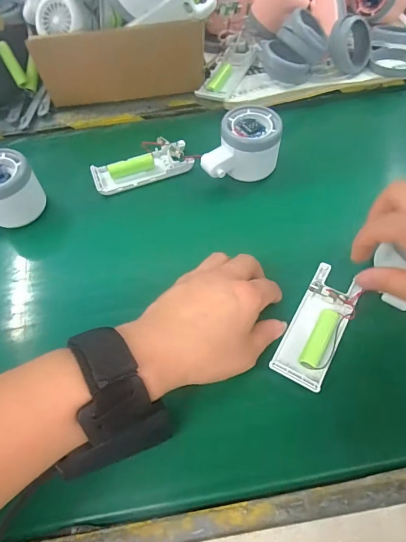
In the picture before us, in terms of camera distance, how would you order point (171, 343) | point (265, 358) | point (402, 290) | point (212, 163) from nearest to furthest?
point (171, 343)
point (402, 290)
point (265, 358)
point (212, 163)

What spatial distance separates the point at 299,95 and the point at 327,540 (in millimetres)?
442

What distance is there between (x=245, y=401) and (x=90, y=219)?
0.245 m

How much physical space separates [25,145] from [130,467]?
36.3 centimetres

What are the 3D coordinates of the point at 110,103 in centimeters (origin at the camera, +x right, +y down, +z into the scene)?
(-11.6, -20.9, 46.4)

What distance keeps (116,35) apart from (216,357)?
37.9 centimetres

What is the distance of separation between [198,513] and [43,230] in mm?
300

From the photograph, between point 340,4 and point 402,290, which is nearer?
point 402,290

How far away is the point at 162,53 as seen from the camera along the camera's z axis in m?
0.428

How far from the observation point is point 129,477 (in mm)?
250

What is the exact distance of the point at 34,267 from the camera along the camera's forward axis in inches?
15.55

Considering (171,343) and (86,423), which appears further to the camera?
(171,343)

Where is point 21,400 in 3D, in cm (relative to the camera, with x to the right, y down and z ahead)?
(-8.6, 6.1, 17.5)

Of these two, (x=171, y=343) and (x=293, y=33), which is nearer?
(x=171, y=343)

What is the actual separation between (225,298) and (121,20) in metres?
0.366

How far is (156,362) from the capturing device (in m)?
0.198

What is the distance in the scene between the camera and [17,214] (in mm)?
372

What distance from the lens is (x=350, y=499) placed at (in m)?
0.226

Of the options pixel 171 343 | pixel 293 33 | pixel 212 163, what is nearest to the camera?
pixel 171 343

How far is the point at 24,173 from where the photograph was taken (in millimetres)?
341

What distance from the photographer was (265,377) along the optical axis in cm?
27.8

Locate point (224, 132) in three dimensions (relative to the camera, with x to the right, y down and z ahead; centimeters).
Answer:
(2.1, -13.4, 36.1)

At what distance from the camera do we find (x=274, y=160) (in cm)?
38.4
